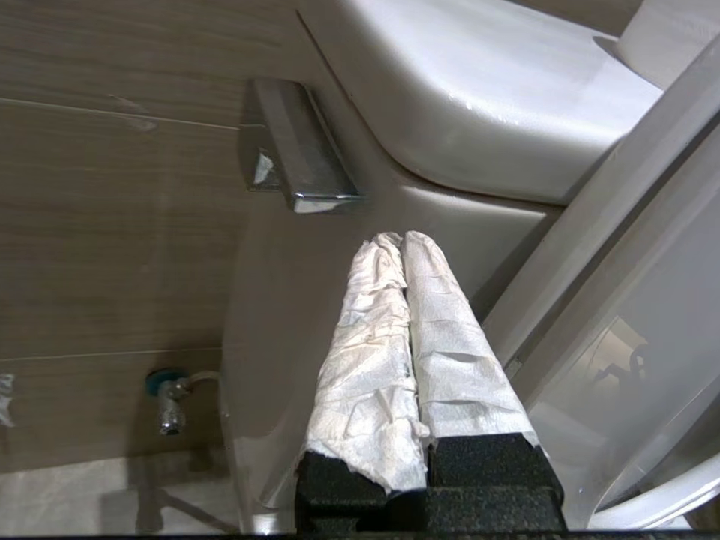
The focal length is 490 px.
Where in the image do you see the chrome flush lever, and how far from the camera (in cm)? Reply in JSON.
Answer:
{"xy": [302, 161], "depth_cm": 17.8}

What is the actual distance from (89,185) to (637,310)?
39.9cm

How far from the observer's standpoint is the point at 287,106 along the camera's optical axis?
200mm

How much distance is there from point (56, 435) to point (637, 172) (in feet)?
2.378

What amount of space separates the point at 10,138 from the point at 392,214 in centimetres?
33.2

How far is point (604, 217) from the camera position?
0.146 m

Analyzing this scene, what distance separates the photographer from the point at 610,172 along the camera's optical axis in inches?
5.81

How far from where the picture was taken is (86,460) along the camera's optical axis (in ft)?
2.295

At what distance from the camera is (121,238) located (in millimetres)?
440

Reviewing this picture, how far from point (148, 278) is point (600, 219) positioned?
44.2cm

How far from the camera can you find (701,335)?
17.0cm

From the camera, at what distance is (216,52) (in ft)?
1.160

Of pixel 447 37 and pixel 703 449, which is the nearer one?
pixel 447 37

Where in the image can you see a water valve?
[171,397]

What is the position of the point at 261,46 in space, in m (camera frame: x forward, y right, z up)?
(0.361, -0.074, 0.166)

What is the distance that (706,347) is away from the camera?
0.573 feet

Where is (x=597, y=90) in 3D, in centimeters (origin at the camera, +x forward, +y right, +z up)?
(20.2, 9.8, 7.4)

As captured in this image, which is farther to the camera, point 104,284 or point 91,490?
point 91,490

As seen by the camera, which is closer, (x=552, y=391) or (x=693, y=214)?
(x=693, y=214)
